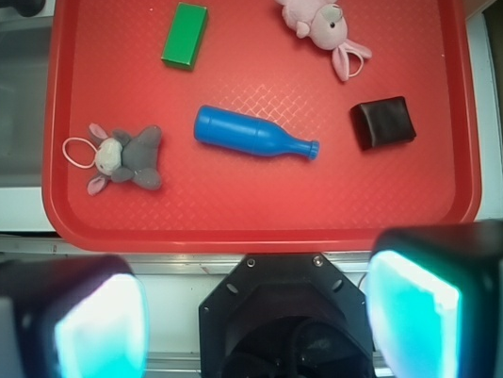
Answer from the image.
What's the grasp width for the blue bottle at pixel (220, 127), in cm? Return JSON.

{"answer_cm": 3.0}

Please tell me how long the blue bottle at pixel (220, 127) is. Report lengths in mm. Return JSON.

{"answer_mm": 107}

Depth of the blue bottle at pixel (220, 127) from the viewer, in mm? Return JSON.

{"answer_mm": 260}

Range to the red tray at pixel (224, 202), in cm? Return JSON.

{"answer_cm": 28.2}

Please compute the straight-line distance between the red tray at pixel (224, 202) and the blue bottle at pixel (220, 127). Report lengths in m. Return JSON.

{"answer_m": 0.068}

